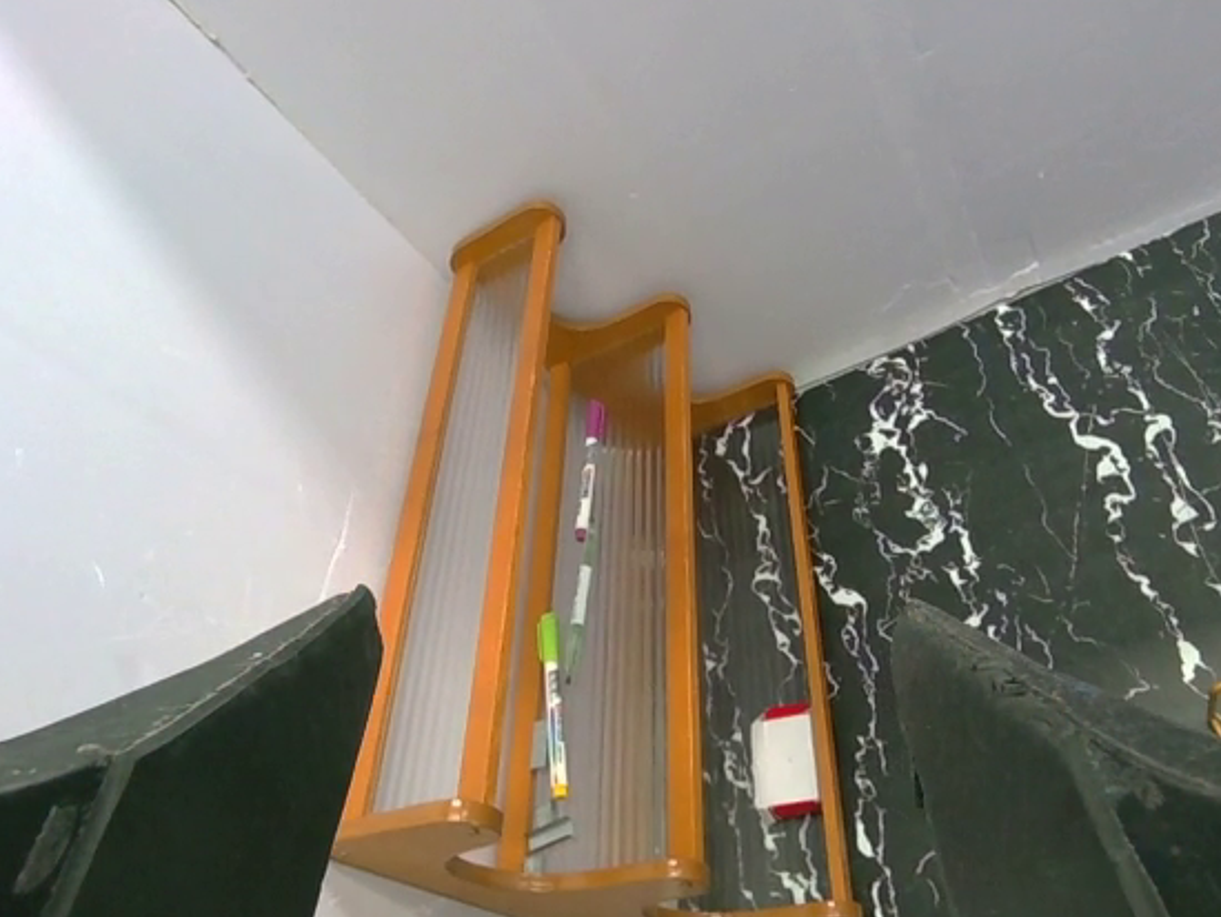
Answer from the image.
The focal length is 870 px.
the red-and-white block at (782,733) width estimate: 0.05 meters
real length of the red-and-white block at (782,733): 0.08 meters
